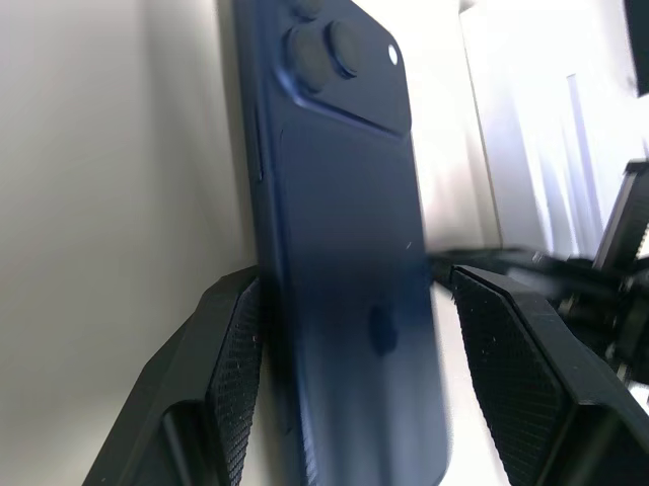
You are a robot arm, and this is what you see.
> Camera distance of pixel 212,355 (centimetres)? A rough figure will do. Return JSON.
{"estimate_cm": 7}
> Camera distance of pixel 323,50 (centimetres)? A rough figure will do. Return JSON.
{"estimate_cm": 11}
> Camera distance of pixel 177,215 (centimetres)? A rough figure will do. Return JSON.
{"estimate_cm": 9}
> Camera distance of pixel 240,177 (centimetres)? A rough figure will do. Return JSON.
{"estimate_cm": 10}
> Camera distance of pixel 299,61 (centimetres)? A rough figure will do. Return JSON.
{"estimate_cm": 10}
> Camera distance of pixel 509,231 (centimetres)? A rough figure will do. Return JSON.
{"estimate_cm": 21}
